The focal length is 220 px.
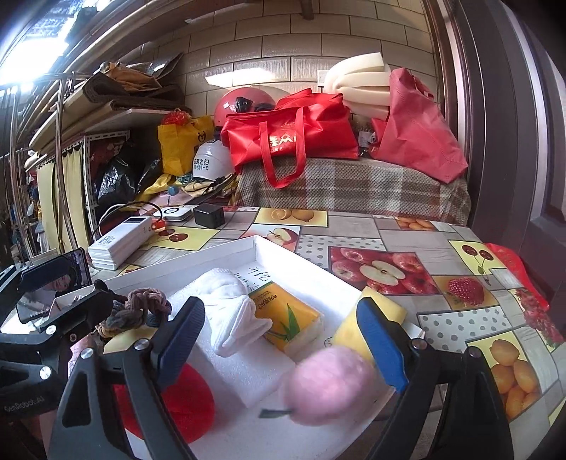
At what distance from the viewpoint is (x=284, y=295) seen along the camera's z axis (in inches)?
8.03

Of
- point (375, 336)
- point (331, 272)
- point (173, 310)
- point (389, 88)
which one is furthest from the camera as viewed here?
point (389, 88)

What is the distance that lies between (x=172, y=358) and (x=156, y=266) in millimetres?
191

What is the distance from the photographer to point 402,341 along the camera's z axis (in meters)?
0.073

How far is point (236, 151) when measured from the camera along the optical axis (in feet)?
1.999

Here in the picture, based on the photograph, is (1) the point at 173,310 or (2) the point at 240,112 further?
(2) the point at 240,112

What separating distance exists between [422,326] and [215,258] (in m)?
0.264

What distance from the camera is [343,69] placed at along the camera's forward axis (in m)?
0.506

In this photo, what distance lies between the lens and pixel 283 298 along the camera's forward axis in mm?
199

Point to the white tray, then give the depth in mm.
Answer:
(289, 268), 250 mm

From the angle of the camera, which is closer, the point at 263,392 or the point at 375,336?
the point at 375,336

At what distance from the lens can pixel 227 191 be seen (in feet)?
2.394

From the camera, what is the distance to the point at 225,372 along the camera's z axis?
14.1cm

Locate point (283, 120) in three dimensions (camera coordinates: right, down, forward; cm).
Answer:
(0.9, -34.4, 56.4)

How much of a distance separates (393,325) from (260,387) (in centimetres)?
10.8

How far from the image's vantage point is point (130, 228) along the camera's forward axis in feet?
1.106

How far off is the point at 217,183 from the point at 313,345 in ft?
2.229

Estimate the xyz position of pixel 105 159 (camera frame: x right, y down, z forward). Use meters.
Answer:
(-0.853, -0.392, 0.758)
